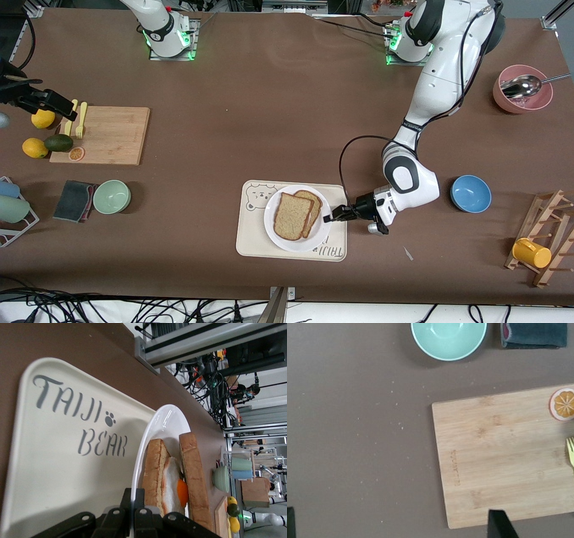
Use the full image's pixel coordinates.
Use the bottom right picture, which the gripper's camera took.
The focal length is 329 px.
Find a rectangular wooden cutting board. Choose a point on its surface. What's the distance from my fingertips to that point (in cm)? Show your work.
Where the fingertips would meet: at (394, 517), depth ≈ 16.4 cm
Rectangular wooden cutting board: at (525, 452), depth ≈ 58.9 cm
Forward = object depth − fingertip depth = 58.9 − 16.4 = 42.5 cm
Right of the fingertips ≈ 20.7 cm
Down from the fingertips ≈ 3.8 cm
Straight-line distance = √(forward² + right² + down²) = √(42.5² + 20.7² + 3.8²) = 47.4 cm
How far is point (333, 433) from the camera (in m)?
0.59
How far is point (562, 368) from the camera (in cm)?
58.1
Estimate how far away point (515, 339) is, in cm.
53.4
